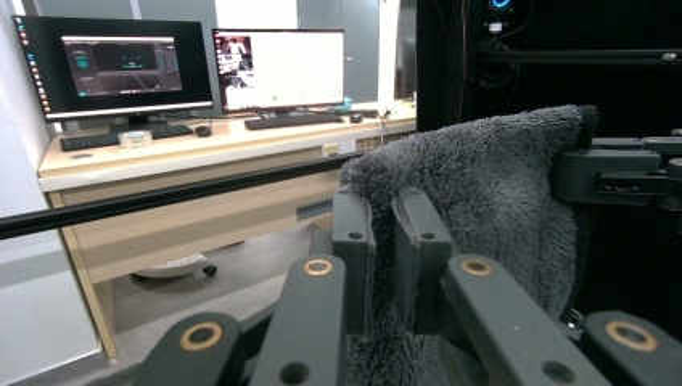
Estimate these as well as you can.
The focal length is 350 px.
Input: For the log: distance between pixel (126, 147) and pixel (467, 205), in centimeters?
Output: approx 131.2 cm
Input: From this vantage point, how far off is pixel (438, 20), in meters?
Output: I'd say 1.216 m.
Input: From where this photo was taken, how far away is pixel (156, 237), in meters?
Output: Maybe 1.247 m.
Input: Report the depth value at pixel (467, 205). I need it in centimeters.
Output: 13.7 cm, roughly.
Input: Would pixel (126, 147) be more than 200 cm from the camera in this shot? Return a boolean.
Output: false
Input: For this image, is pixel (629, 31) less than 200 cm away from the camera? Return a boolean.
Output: true
